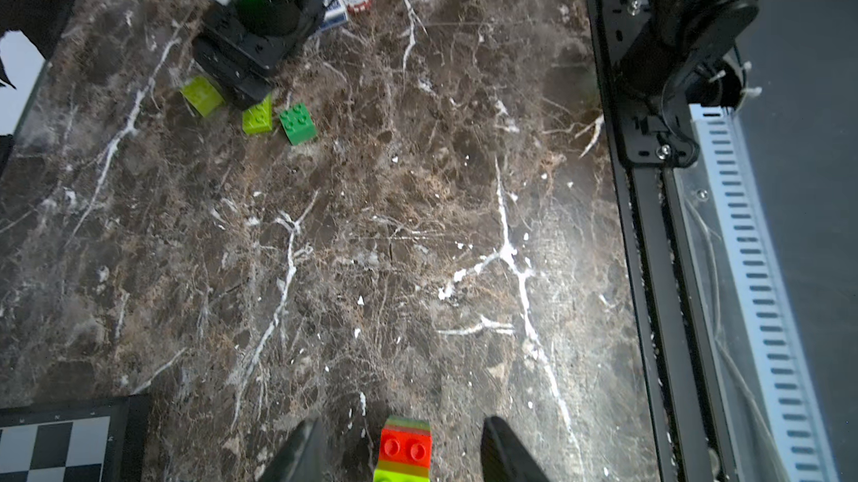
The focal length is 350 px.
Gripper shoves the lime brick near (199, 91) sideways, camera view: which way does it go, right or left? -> Left.
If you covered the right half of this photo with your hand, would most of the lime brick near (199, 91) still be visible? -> Yes.
